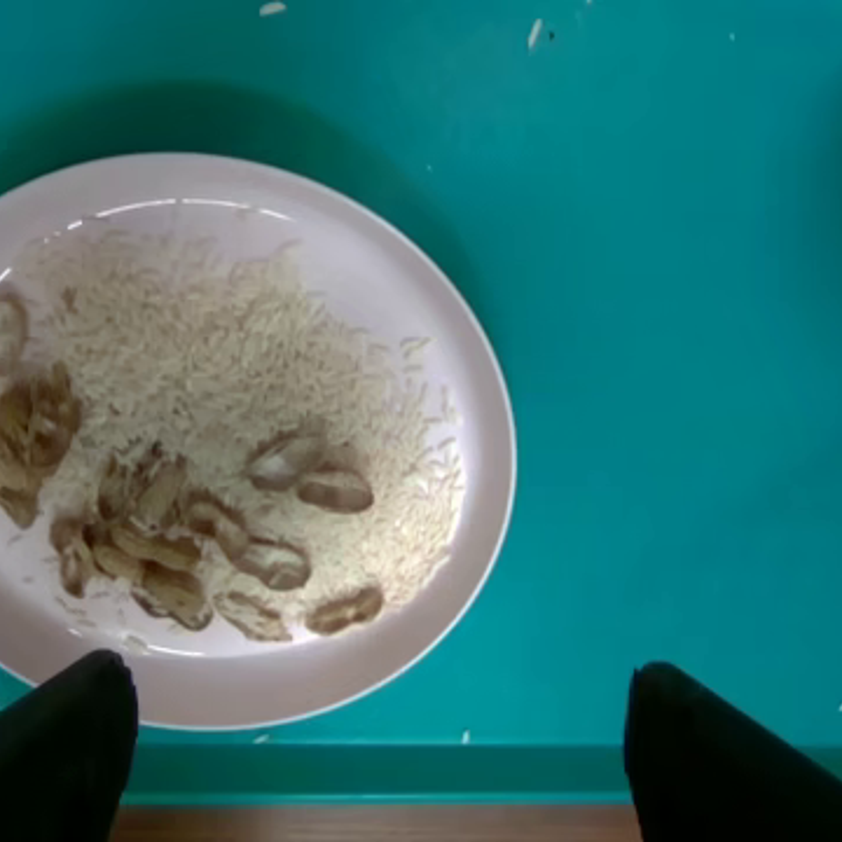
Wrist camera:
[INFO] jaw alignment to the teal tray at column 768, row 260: right by 11.8 cm / up by 1.5 cm
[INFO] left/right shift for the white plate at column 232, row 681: left by 5.2 cm
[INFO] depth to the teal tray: 23.0 cm
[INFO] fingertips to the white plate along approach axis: 12.6 cm
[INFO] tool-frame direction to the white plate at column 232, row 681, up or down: down
